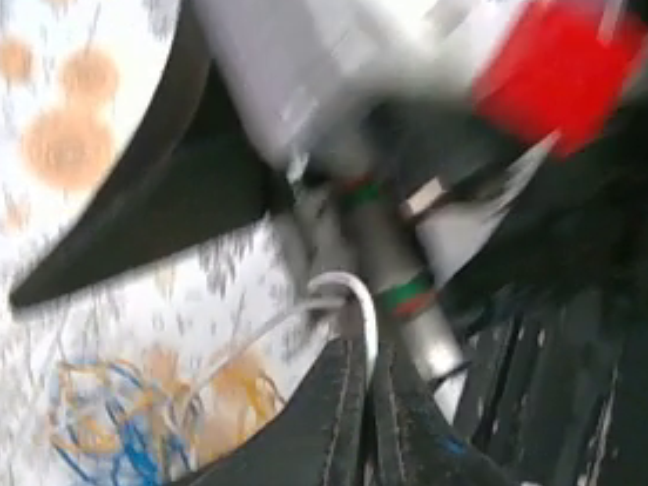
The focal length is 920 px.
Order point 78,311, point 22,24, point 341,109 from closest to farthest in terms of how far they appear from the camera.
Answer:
1. point 341,109
2. point 78,311
3. point 22,24

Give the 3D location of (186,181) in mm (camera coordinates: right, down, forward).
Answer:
(-36, -16, 248)

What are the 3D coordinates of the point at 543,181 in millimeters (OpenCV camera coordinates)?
(50, -14, 206)

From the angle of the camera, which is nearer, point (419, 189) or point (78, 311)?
point (419, 189)

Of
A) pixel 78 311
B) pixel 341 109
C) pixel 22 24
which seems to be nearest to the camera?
pixel 341 109

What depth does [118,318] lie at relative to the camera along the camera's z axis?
0.458 metres

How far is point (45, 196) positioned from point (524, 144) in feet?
1.198

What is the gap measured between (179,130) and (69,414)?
0.251m

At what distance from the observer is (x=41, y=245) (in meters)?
0.458

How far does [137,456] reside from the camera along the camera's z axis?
1.457ft

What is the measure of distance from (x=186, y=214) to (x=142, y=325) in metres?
0.208

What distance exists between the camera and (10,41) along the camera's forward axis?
48.1 cm

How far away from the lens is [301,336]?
0.477m

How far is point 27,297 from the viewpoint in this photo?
10.64 inches

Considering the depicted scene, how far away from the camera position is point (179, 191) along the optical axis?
251 mm

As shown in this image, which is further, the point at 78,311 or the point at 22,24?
the point at 22,24

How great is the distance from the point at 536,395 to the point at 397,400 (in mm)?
409

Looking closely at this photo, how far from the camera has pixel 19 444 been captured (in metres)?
0.434

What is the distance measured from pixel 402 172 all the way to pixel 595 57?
34 millimetres

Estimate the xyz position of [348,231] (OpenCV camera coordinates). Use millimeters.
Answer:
(5, -2, 191)

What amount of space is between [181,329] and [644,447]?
0.864ft

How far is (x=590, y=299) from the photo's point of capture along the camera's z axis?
52.3 centimetres
